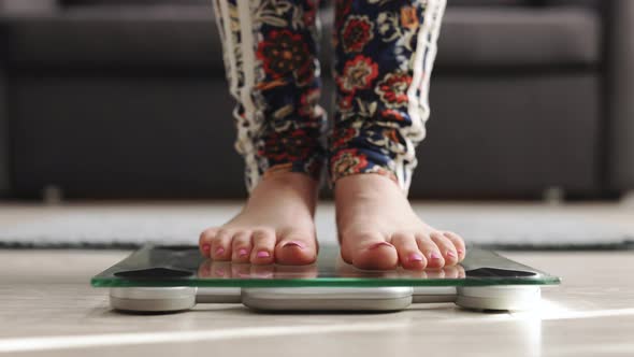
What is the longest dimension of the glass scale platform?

It's 11.8 inches long.

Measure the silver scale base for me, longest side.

Looks like 10.9 inches.

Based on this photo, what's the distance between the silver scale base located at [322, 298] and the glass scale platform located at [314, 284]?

Best guess: 0.6 inches.

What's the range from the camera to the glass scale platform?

Close to 29.1 inches.

